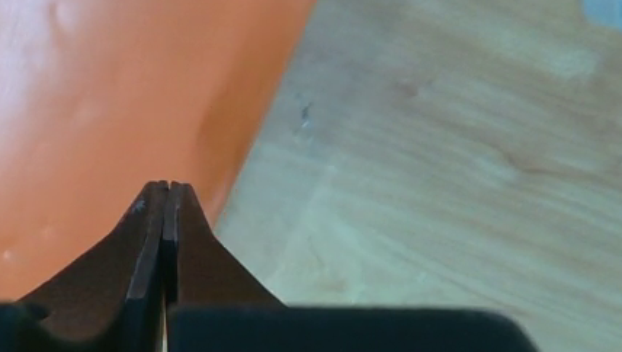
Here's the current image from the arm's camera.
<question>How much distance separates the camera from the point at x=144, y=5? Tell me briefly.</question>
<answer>22.2 centimetres from the camera.</answer>
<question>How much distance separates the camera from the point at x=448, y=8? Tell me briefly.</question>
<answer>24.8 centimetres from the camera.</answer>
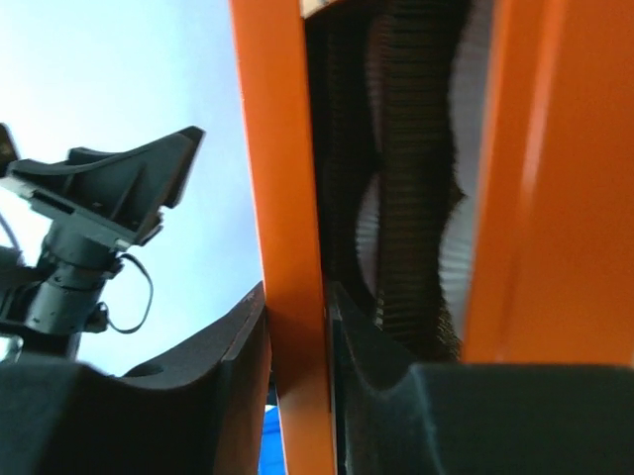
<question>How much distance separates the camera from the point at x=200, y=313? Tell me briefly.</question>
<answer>83.2 centimetres from the camera.</answer>
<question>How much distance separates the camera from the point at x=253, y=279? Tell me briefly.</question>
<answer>83.1 centimetres from the camera.</answer>
